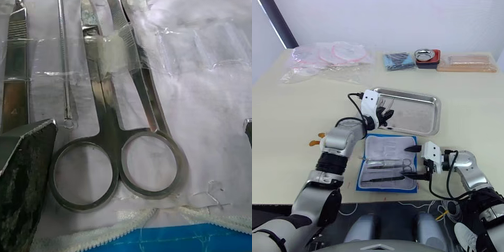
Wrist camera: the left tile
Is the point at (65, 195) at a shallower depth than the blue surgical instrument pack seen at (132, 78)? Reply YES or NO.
YES

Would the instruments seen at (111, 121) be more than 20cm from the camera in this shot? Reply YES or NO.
NO

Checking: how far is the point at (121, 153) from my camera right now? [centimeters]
Roughly 9.7cm from the viewpoint.

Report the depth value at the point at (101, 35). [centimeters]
Looks like 13.1cm.

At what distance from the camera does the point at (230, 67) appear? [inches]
4.6in from the camera.

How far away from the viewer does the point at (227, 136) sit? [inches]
Roughly 3.9in from the viewpoint.

